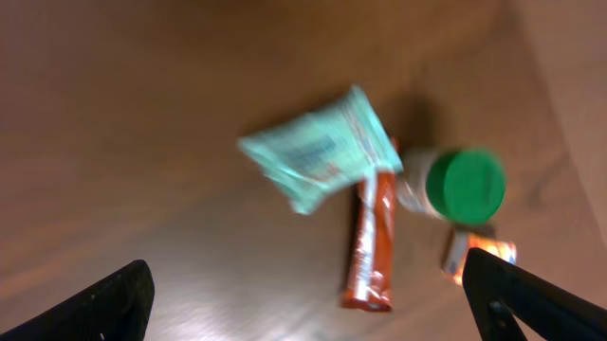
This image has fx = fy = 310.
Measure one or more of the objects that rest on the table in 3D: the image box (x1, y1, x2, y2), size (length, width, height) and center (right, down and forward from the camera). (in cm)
- green-capped bottle: [396, 149, 506, 224], [6.6, 6.3, 8.6], [13.3, 1.3, 30.2] cm

